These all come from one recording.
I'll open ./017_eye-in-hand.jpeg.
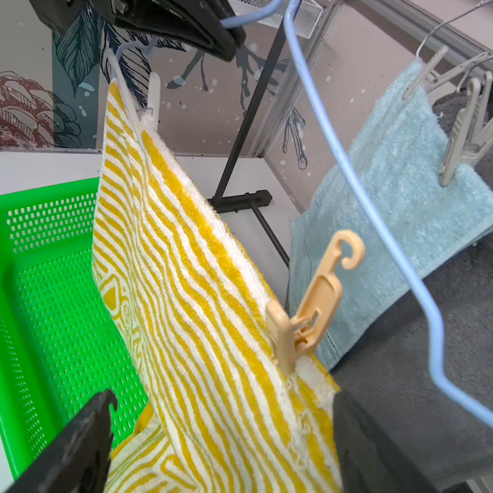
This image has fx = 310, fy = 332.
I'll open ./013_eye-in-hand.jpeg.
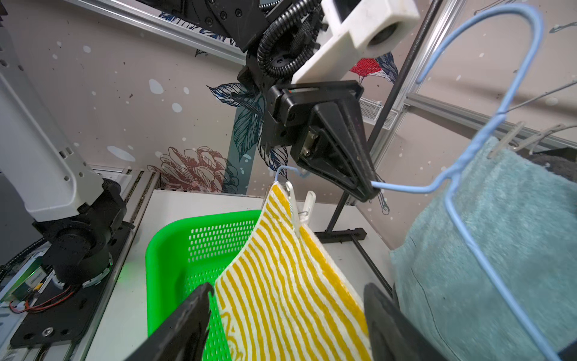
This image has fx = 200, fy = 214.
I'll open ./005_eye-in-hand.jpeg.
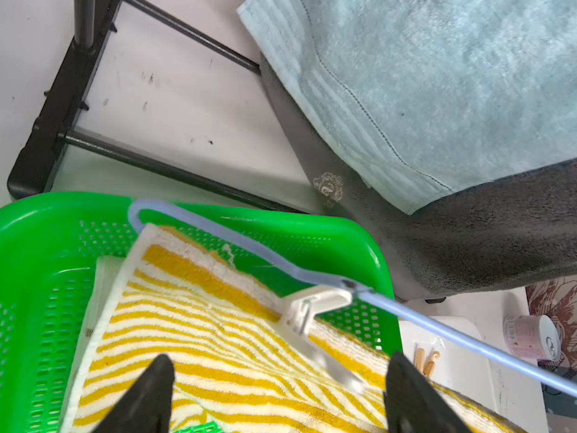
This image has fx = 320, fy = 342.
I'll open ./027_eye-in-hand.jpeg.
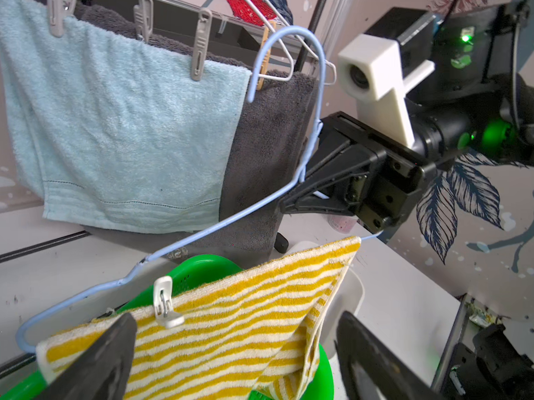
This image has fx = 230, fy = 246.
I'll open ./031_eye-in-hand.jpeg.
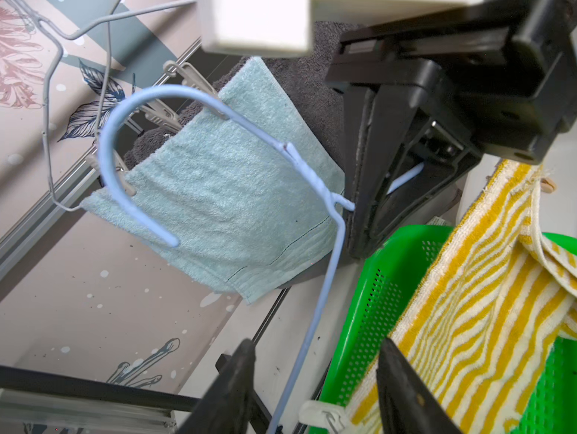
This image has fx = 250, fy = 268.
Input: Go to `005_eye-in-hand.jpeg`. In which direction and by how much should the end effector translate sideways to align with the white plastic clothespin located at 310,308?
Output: Right: 1.5 centimeters
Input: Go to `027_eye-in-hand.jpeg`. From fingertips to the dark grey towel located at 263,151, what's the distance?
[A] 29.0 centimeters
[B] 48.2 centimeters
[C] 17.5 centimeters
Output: [A] 29.0 centimeters
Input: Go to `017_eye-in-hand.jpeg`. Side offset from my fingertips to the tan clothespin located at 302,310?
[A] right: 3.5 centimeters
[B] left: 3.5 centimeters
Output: [A] right: 3.5 centimeters
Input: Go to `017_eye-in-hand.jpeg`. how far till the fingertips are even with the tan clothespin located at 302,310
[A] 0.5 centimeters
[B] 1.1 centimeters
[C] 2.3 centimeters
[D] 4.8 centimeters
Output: [D] 4.8 centimeters
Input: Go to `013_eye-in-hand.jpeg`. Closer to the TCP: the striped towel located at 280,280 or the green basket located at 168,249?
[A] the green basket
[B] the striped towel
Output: [B] the striped towel
